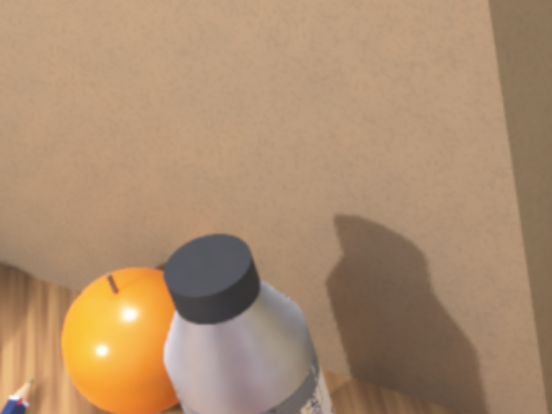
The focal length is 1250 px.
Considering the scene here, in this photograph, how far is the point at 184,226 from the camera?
513 millimetres

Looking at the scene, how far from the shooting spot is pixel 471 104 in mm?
380

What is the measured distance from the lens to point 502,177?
1.290ft

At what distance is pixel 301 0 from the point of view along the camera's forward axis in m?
0.39

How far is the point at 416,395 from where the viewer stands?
500 mm

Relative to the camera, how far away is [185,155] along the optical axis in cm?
47.9
